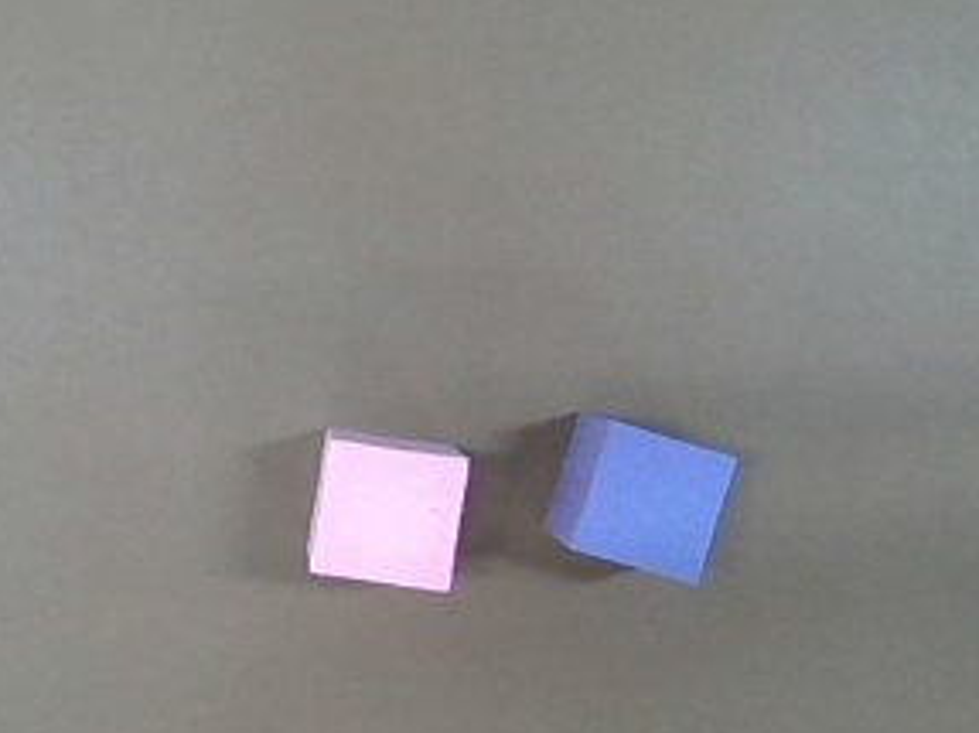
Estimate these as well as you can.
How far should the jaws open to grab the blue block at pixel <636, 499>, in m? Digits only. 0.072
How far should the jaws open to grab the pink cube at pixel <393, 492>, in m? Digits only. 0.062
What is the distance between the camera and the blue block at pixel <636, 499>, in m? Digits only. 0.586
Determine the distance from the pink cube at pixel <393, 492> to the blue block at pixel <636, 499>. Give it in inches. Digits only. 4.2
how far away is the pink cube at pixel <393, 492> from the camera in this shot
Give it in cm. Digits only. 58.1
